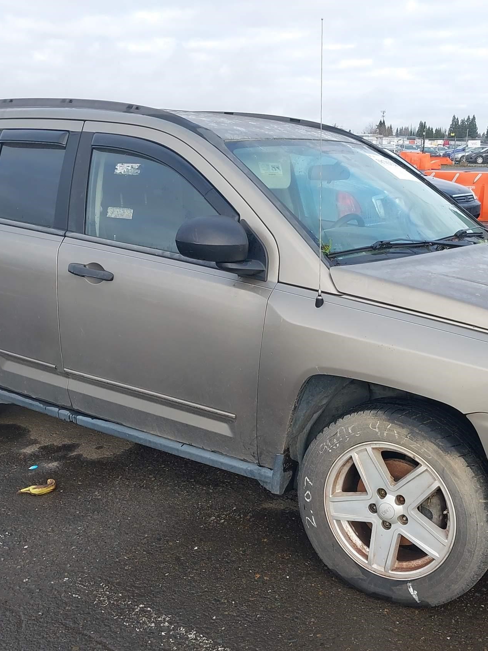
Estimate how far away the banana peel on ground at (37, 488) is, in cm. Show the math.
Endpoints: (18, 493), (55, 480)
True span ≈ 19.8 cm
Span in the image = √((55 - 18)² + (493 - 480)²) = 39 px
Focal length ≈ 760 px
Distance from the camera = focal length · true span / span in the image = 760 · 19.8 / 39 = 385.8 cm
